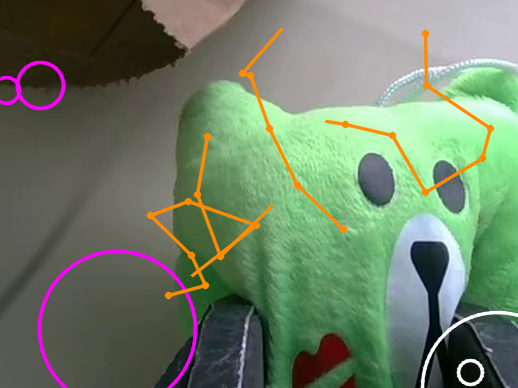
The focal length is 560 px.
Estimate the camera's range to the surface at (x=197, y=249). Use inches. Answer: 3.7 inches
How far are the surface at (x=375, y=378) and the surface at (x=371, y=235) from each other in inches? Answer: 0.8 inches
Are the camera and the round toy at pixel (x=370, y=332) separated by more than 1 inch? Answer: yes
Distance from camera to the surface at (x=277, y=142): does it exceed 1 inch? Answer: yes
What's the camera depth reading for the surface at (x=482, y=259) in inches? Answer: 3.8 inches
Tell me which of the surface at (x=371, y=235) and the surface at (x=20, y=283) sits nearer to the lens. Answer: the surface at (x=371, y=235)
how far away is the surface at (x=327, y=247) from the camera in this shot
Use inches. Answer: 3.1 inches
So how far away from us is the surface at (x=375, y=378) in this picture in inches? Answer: 2.9 inches
